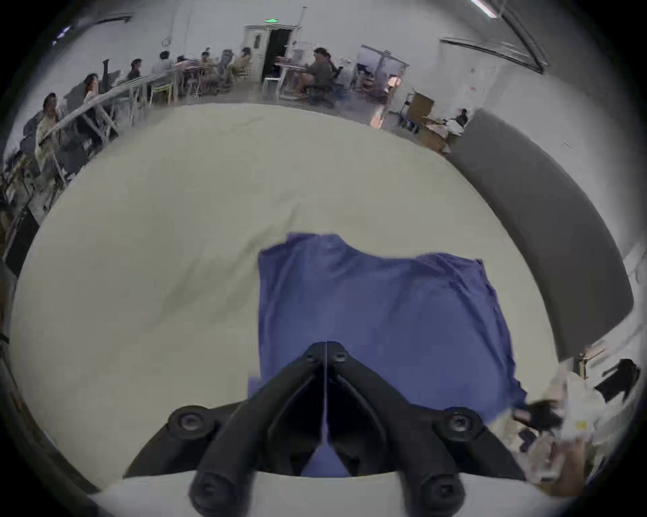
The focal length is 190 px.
### Let me know the depth of the spot at (399, 332). Use centimeters. Just the number.
25.8

### Let me know the depth of the spot at (344, 268). Use centimeters. Just the number.
29.1

### Let me know the depth of the spot at (319, 144). Use centimeters. Just the number.
55.8

### Let me know the depth of the spot at (257, 204). Use centimeters. Just the number.
33.3

### Let me know the depth of the spot at (166, 339). Use centimeters. Just the number.
17.0

### Let me know the depth of the spot at (403, 251). Use centimeters. Just the number.
36.3

